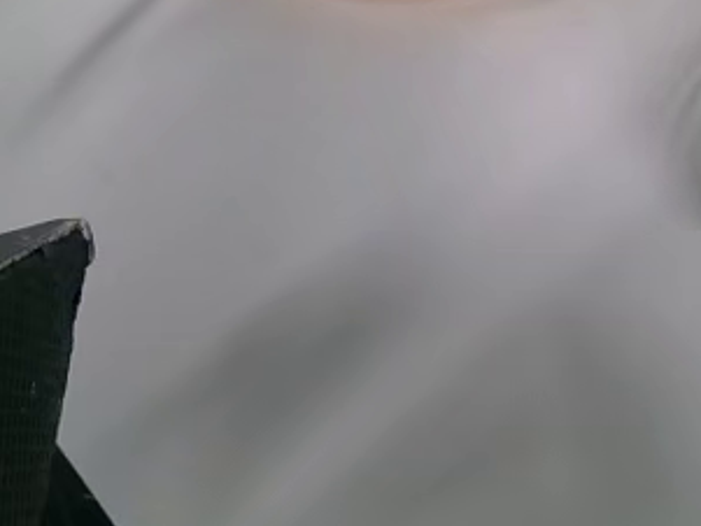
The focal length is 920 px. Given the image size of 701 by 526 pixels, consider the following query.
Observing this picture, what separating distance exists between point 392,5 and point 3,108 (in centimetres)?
12.7

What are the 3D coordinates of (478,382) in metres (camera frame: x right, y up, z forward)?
(0.029, -0.027, 0.208)

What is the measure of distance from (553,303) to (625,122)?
2.30 inches

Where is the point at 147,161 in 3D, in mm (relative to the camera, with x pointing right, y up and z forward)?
(-58, 29, 262)

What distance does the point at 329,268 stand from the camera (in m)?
0.23

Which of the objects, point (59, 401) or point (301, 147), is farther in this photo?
point (301, 147)

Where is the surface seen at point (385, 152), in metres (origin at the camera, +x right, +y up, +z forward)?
(0.010, 0.030, 0.250)

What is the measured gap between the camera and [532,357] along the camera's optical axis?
0.688 feet

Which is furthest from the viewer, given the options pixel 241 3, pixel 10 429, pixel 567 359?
pixel 241 3

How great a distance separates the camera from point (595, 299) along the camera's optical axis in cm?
21.4

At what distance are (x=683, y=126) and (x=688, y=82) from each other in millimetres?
15

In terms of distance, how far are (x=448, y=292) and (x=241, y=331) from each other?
0.168 ft

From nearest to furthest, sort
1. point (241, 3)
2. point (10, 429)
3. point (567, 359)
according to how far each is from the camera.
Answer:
point (10, 429), point (567, 359), point (241, 3)

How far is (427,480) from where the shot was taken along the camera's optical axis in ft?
0.65

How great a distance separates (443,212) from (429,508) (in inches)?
2.97

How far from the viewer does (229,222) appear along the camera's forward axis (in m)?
0.24

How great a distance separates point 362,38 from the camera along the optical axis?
0.28 m

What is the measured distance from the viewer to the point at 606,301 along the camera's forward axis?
0.21 m

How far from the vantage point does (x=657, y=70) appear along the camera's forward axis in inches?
9.74

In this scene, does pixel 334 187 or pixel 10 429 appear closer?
pixel 10 429

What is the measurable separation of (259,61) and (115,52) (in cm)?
5.0

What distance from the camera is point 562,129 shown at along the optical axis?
24.3cm

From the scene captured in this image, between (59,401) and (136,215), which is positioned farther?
(136,215)
